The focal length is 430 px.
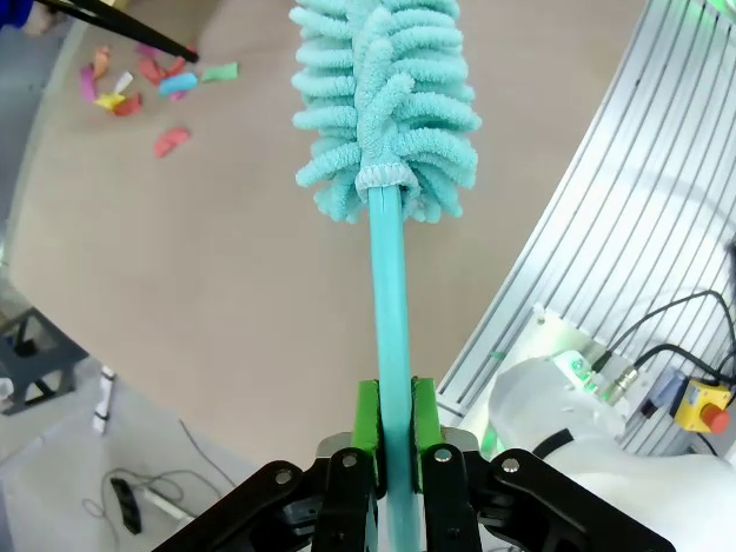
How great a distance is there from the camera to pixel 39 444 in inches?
43.76

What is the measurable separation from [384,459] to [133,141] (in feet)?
1.50

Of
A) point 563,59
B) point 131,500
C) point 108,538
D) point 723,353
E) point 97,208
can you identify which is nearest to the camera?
point 563,59

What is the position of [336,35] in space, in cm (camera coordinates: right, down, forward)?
(-1.0, -7.8, 12.3)

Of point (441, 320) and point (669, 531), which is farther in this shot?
point (441, 320)

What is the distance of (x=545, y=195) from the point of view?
390 mm

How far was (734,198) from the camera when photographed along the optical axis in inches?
19.02

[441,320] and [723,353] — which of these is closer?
[441,320]

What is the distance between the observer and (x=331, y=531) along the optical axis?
79 mm

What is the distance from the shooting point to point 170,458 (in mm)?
1540

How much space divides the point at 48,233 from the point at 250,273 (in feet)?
1.01

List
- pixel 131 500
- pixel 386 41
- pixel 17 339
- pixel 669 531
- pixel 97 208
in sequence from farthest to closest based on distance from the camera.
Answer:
pixel 131 500 > pixel 17 339 > pixel 97 208 > pixel 669 531 > pixel 386 41

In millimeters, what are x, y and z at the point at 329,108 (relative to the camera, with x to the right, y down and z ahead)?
(-12, -51, 124)

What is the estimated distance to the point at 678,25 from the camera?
0.45m

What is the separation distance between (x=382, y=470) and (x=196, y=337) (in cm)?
39.3

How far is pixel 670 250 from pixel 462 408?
1.269ft

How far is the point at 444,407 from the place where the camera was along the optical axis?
0.58 m

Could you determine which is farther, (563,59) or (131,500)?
(131,500)

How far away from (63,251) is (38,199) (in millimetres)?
87

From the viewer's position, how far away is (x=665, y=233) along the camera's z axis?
51.1 centimetres

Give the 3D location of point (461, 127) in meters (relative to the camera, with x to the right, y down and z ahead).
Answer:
(0.030, -0.049, 0.132)

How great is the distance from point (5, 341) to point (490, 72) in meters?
1.80

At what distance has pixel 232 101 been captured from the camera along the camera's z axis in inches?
15.93
